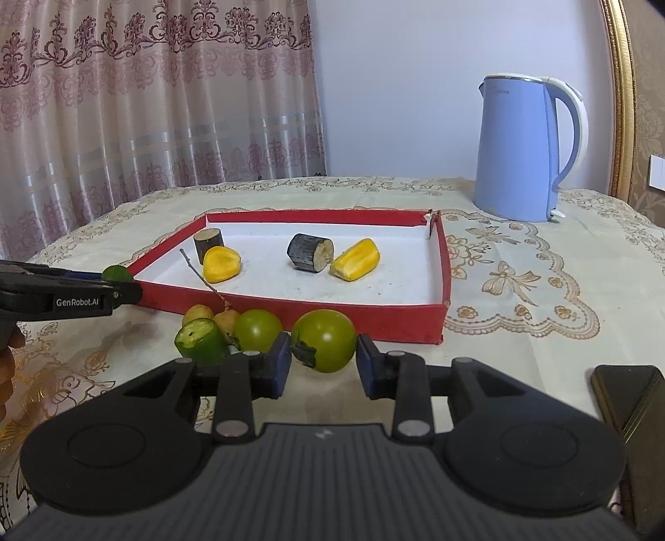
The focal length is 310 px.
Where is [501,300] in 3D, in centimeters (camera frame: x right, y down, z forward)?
(16.2, 3.4, 24.7)

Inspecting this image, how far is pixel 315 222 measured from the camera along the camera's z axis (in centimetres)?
39.6

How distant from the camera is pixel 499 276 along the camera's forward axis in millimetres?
279

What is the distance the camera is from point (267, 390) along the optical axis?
0.089 m

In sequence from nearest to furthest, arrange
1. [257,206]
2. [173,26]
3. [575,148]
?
[575,148] → [257,206] → [173,26]

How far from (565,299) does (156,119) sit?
1.183 metres

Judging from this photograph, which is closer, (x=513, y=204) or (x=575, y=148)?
(x=575, y=148)

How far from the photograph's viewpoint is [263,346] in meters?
0.205

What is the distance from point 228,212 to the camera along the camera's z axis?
16.84 inches

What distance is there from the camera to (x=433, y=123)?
1.111 meters

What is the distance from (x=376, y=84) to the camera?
3.801ft

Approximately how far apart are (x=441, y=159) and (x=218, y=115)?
90.0 centimetres

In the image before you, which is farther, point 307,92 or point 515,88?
point 307,92

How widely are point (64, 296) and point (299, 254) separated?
219 mm

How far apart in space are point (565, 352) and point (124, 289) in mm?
330

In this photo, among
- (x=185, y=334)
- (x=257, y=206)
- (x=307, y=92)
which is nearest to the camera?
(x=185, y=334)

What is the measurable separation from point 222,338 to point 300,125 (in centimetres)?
135.6

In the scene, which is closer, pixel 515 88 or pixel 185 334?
pixel 185 334

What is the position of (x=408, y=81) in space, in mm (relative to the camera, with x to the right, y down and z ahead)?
(349, -746, 1081)

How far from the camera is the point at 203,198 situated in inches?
26.16

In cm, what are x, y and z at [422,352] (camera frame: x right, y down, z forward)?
(7.1, 6.3, 20.6)

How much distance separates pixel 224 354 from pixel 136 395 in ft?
0.480

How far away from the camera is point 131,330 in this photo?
250 millimetres
